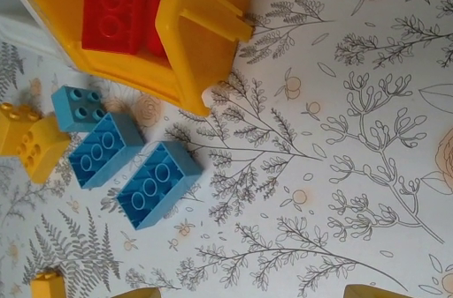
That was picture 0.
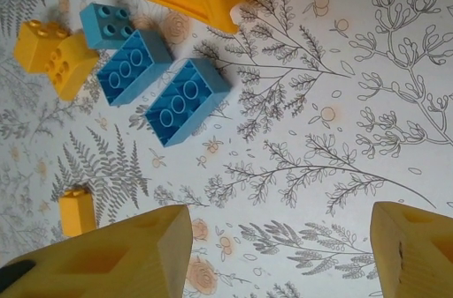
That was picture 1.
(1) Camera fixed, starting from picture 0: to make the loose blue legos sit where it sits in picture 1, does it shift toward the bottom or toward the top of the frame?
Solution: toward the top
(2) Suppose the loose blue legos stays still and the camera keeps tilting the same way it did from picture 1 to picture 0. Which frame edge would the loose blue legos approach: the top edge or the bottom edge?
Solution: the bottom edge
